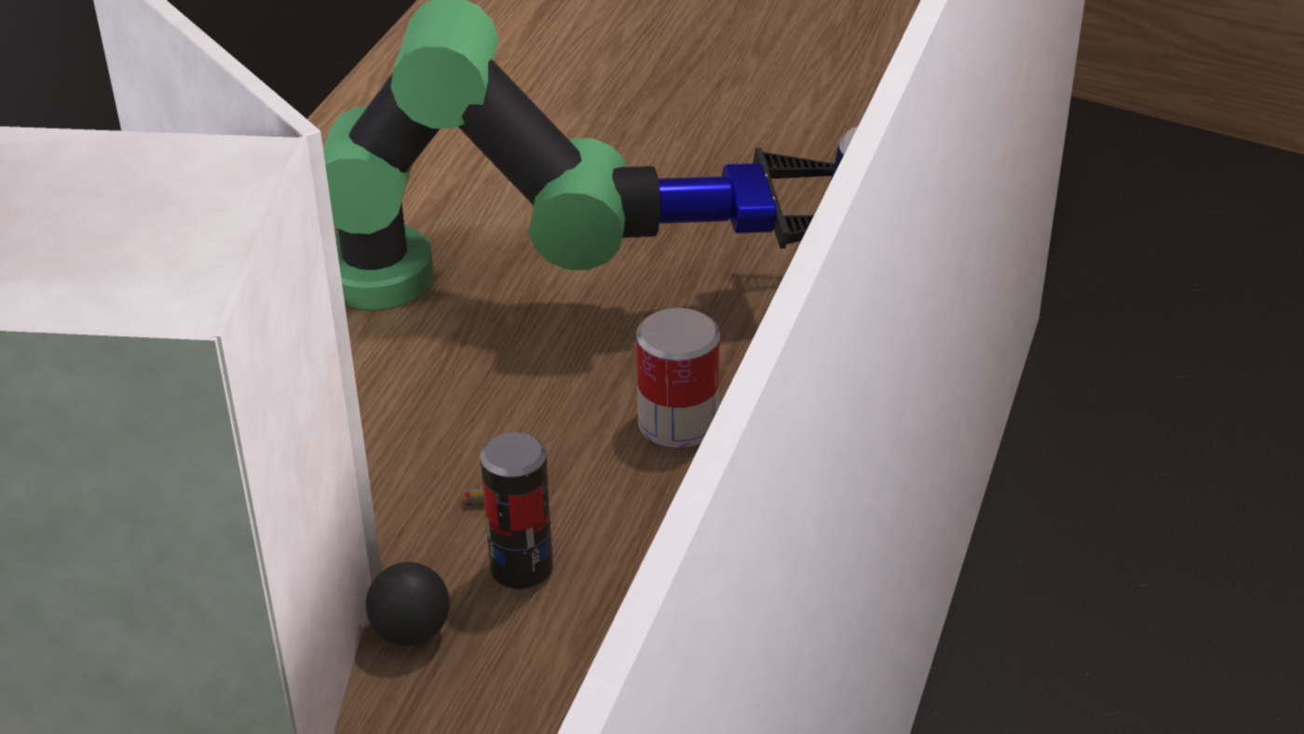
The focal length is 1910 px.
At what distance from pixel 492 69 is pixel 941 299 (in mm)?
497

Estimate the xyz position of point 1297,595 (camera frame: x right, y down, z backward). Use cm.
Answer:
(89.1, 31.6, -263.6)

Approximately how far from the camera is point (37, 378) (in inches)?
45.89

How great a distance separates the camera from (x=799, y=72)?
7.389 feet

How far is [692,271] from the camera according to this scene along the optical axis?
6.367ft

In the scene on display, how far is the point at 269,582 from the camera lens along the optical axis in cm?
126.9

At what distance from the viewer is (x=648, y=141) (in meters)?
2.137

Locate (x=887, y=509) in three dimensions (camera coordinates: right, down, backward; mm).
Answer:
(223, 135, -1812)

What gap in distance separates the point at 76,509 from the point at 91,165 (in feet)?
0.770

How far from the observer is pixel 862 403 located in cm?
154.4

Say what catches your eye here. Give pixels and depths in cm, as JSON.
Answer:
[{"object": "ball", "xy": [407, 604], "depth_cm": 149.9}]

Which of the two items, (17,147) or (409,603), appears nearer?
(17,147)

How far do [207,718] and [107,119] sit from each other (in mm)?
2525

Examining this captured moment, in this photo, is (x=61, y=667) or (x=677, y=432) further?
(x=677, y=432)

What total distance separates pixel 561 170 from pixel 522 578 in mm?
397

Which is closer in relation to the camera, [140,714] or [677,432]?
[140,714]

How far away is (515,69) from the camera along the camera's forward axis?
7.431 feet

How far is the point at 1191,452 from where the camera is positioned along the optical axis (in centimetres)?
287.2
